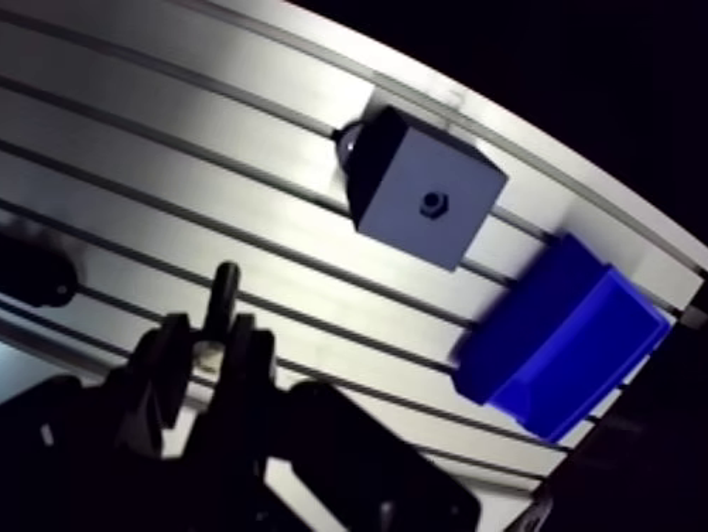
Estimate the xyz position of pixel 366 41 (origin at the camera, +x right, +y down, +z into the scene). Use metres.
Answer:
(0.011, -0.154, 0.350)

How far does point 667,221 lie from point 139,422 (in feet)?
1.56

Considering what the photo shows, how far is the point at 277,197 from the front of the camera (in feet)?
1.30

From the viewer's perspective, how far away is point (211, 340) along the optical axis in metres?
0.17

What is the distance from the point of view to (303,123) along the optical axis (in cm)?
38.3

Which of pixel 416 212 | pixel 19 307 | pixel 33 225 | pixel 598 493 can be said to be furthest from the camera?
pixel 598 493

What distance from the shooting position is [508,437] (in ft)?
1.78

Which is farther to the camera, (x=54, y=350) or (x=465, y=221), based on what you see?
(x=54, y=350)

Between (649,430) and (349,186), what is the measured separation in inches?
88.41

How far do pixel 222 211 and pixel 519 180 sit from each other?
230 mm

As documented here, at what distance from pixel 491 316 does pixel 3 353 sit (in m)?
0.45

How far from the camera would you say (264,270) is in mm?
424

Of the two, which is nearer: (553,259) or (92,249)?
(92,249)

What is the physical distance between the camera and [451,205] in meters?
0.34

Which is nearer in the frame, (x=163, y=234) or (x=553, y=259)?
(x=163, y=234)

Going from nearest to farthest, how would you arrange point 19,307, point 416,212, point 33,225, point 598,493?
point 416,212 → point 33,225 → point 19,307 → point 598,493

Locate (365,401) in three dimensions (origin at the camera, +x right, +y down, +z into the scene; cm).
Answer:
(1.1, 12.7, 50.0)

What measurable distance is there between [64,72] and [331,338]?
30.5 centimetres

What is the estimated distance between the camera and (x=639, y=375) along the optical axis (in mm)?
1871

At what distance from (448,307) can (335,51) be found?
22.9 centimetres

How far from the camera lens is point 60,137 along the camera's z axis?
355 mm

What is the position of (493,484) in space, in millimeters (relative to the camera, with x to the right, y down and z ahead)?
(167, 252, 582)

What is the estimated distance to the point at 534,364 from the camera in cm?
49.9
